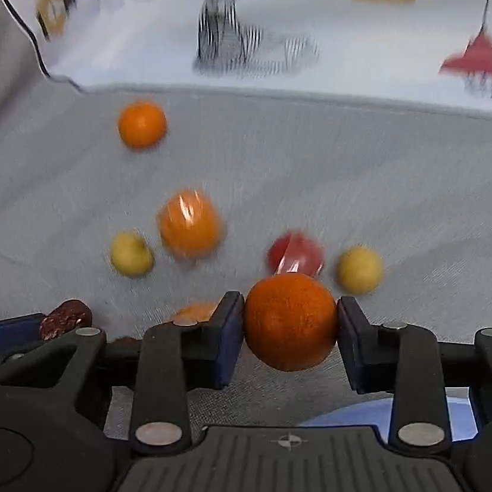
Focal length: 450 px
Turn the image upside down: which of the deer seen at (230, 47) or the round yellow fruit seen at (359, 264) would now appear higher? the round yellow fruit
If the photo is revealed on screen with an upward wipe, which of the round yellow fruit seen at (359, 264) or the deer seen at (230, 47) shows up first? the round yellow fruit
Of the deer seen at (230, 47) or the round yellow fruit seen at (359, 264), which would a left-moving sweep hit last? the deer
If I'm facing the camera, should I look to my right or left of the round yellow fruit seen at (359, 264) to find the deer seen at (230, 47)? right
